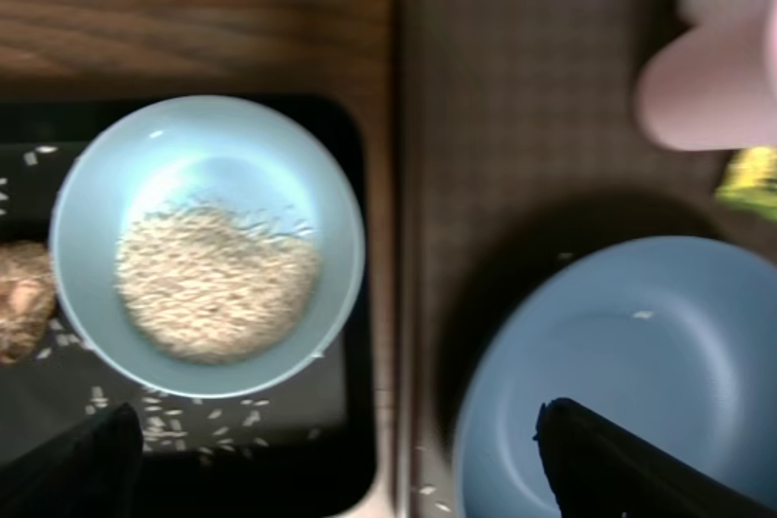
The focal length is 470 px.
Imagine wiping the image blank with a sideways stroke beginning at the right border. Does the pinkish-white plastic cup vanish ahead of the centre point?
A: no
B: yes
Answer: B
Of the two upright gridlines in a rule-of-thirds overlay, which one, right or left, is more distant from the bowl at pixel (202, 150)?
A: right
B: left
Answer: A
Cutting the print down the middle and keeping only the left piece, would you still have most of the pinkish-white plastic cup?
A: no
B: yes
Answer: A
